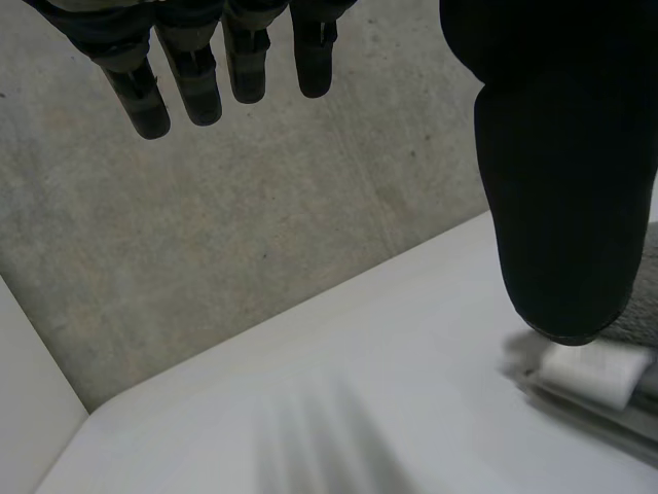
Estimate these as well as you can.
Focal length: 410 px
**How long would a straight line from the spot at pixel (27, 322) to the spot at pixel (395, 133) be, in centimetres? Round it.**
About 65 cm apart.

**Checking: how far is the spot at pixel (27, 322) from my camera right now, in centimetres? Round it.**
Roughly 59 cm from the viewpoint.

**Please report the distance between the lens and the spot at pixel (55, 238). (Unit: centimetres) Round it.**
Close to 60 cm.

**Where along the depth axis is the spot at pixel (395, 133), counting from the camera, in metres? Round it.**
About 0.70 m.

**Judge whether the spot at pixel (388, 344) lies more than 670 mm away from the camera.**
no

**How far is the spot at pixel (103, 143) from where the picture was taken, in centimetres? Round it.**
Close to 60 cm.

